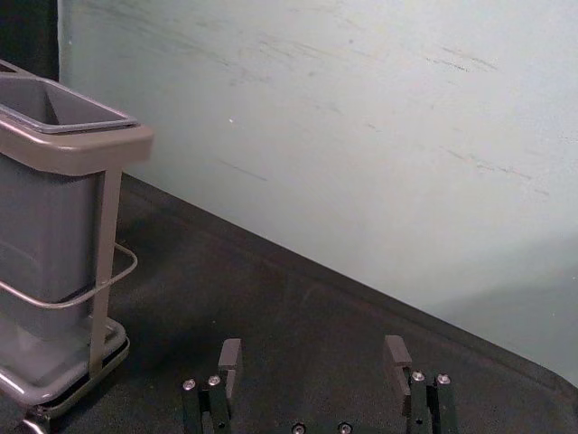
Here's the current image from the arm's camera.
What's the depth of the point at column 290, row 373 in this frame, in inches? 11.0
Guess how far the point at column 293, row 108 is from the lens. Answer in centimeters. 67.4
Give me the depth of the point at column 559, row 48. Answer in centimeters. 51.7
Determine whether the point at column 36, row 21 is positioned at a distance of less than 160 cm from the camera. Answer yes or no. Yes.
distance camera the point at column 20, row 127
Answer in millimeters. 130
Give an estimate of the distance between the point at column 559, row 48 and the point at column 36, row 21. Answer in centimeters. 93.7
